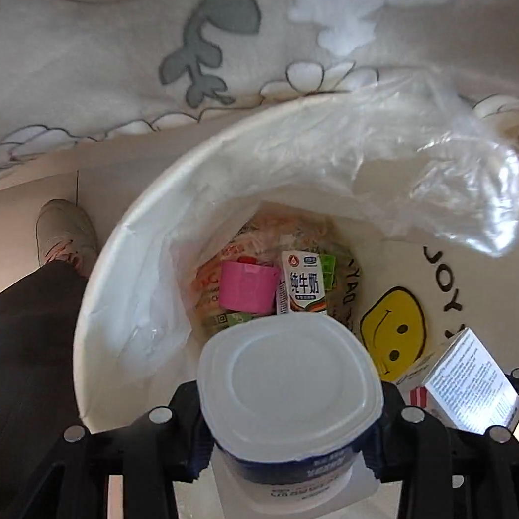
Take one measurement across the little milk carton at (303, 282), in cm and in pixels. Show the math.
Actual size ≈ 5.2 cm
Edge pixels: (279, 282), (323, 282)
Apparent size = 323 - 279 = 44 px
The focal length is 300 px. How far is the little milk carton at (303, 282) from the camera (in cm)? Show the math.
Distance = focal length * actual size / apparent size = 300 * 5.2 / 44 = 35.5 cm
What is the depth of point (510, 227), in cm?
10.4
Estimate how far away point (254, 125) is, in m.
0.091
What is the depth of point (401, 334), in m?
0.267
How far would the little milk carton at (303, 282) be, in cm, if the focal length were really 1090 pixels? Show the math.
Distance = focal length * actual size / apparent size = 1090 * 5.2 / 44 = 128.8 cm
